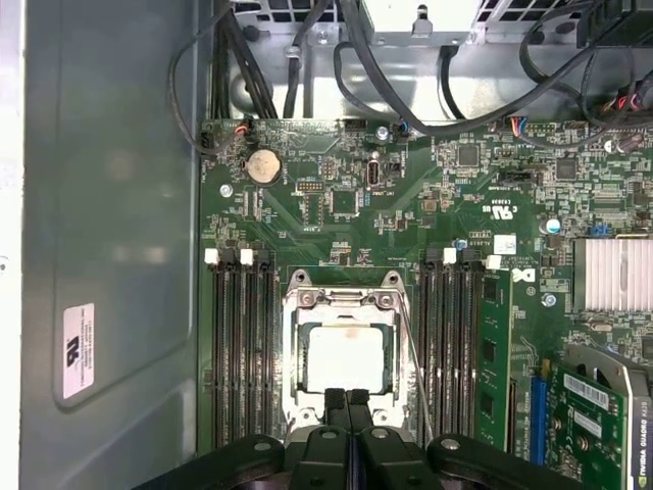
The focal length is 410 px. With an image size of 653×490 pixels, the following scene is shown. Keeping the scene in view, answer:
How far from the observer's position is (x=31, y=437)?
116 mm

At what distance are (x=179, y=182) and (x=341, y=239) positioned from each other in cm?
9.8

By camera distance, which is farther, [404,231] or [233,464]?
[404,231]

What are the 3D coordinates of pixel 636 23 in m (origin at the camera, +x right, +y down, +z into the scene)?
(0.136, -0.098, 0.175)

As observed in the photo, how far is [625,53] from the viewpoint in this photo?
0.227 meters

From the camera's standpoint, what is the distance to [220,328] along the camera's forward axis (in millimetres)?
244

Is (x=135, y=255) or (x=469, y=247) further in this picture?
(x=469, y=247)

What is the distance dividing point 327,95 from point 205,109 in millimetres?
78

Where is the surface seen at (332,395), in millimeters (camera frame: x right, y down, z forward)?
(3, 54, 150)

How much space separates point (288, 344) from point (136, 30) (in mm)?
177

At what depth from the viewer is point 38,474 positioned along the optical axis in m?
0.119

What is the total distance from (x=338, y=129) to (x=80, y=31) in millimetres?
146

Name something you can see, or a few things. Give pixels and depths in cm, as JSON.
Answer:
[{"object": "cpu cover", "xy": [345, 357], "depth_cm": 23.6}]

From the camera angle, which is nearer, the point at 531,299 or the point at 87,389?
the point at 87,389

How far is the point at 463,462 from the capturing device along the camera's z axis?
100mm

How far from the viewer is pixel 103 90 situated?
14.5 centimetres

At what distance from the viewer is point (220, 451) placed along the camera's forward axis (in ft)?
0.336

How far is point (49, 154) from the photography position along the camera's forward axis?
0.364 feet
